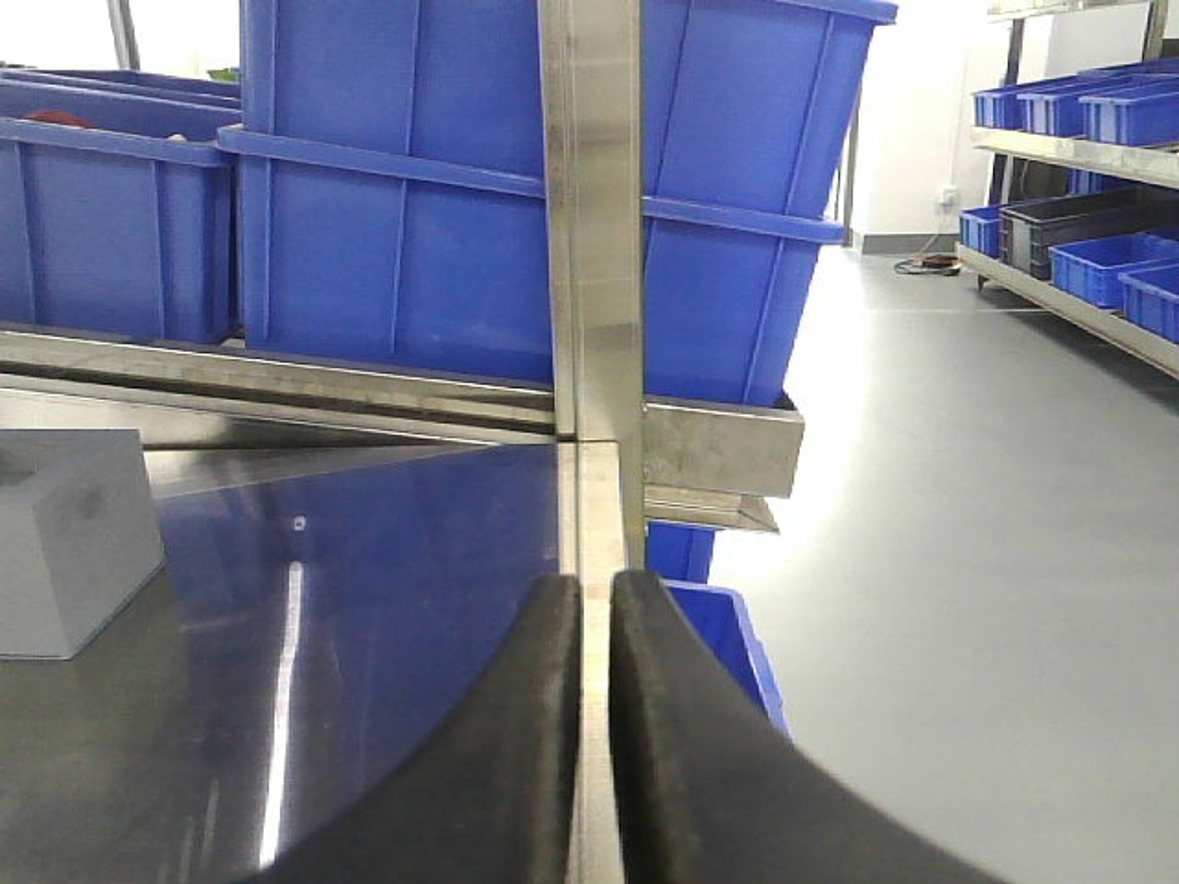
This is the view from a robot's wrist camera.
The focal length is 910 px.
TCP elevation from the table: 18 cm.
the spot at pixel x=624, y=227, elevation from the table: 16 cm.
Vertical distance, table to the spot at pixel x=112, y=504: 5 cm.
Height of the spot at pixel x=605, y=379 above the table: 5 cm.
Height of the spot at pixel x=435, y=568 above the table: 0 cm.
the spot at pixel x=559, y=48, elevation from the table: 27 cm.
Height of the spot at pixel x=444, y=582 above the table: 0 cm.
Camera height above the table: 25 cm.
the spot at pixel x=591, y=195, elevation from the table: 18 cm.
